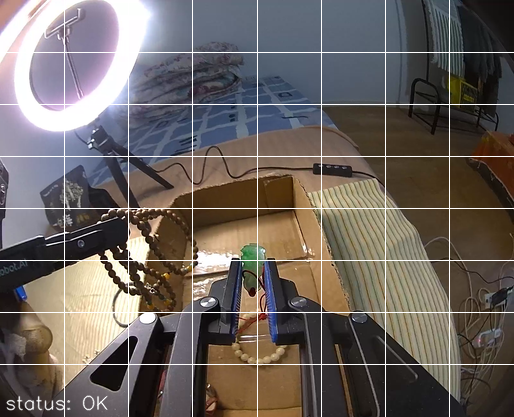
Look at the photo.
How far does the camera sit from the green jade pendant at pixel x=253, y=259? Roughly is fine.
Approx. 5 inches

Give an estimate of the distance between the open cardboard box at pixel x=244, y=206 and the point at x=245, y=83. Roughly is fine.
Approx. 46 inches

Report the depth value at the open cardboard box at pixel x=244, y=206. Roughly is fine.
Approx. 10 inches

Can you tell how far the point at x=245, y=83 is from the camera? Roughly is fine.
Approx. 42 inches

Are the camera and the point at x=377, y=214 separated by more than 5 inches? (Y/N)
Y

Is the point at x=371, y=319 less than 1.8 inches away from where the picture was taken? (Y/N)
N

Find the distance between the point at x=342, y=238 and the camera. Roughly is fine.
Approx. 9 inches

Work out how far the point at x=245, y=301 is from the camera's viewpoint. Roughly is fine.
Approx. 8 inches

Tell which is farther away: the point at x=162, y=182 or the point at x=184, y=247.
The point at x=162, y=182

